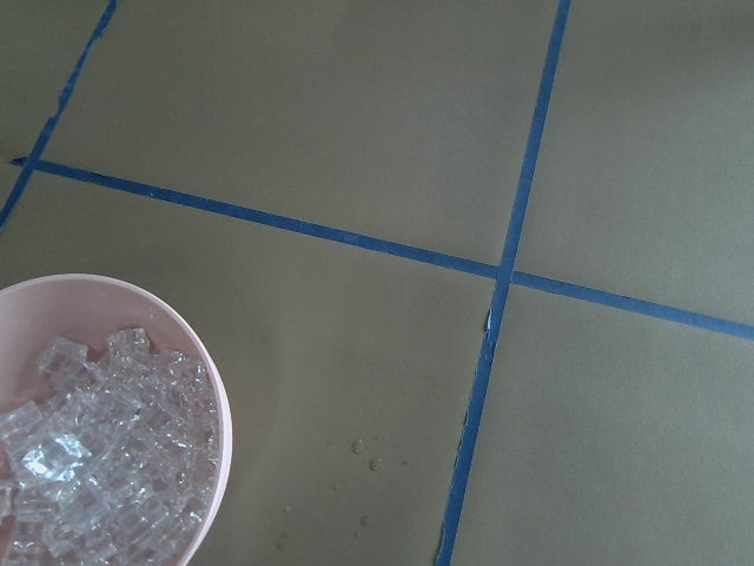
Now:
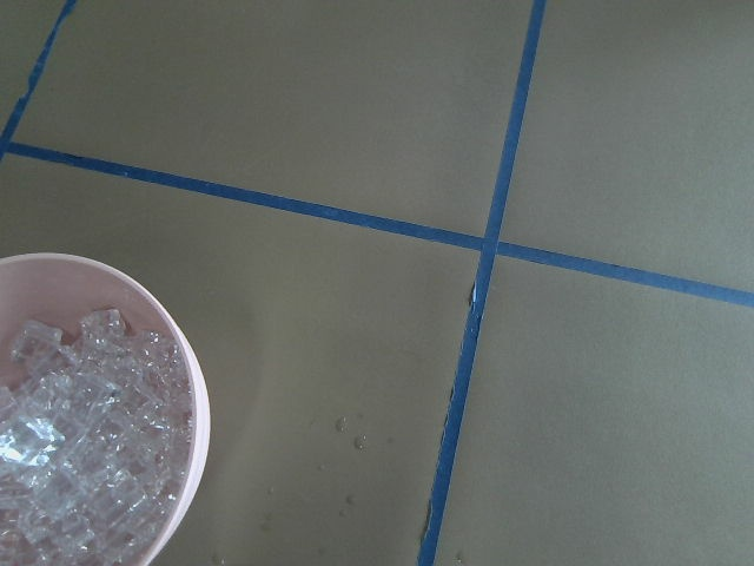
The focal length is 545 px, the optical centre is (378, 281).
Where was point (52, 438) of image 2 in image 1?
[79, 453]
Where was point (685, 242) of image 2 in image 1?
[694, 276]
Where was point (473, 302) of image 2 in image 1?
[487, 329]
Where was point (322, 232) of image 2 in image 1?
[341, 257]
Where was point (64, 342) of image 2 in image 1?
[89, 359]
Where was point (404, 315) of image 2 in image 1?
[420, 340]
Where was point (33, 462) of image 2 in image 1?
[60, 478]
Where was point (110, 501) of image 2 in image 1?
[134, 518]
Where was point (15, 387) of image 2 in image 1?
[41, 402]
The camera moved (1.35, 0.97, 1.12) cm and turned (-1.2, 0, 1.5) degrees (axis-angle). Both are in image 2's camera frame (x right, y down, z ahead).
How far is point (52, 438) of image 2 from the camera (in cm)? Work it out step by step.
Match in image 1: (79, 453)
Lens distortion: small
Corrected for the turn = (79, 453) rotated by (1.2, 0, -1.5) degrees = (85, 448)
Disparity in x = 85 − 52 = 33 px
Pixels from centre = 85 − 378 = -293 px
Depth = (focal length × move right − pixels from centre × move ahead) ÷ disparity = (545 × 1.35 − (-293) × 1.12) ÷ 33 = (735.75 − (-328.16)) ÷ 33 = 1063.91 ÷ 33 = 32.2 cm
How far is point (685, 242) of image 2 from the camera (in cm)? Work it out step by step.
Match in image 1: (694, 276)
Lens distortion: small
Corrected for the turn = (694, 276) rotated by (1.2, 0, -1.5) degrees = (694, 256)
Disparity in y = 256 − 242 = 14 px
Pixels from centre = 256 − 281 = -25 px
Depth = (focal length × move down − pixels from centre × move ahead) ÷ disparity = (545 × 0.97 − (-25) × 1.12) ÷ 14 = (528.65 − (-28)) ÷ 14 = 556.65 ÷ 14 = 39.8 cm
